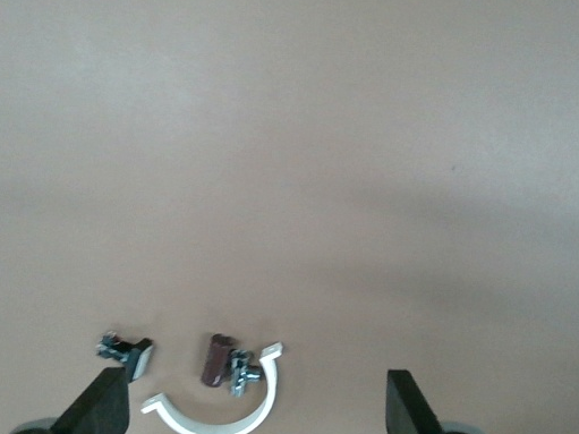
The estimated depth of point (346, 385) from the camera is 57.7 centimeters.
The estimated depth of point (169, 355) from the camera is 56.8 centimeters.
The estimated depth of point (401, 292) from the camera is 55.4 centimeters.
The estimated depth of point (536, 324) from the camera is 56.3 centimeters.
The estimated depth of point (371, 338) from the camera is 56.5 centimeters.
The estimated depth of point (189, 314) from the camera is 55.8 centimeters.
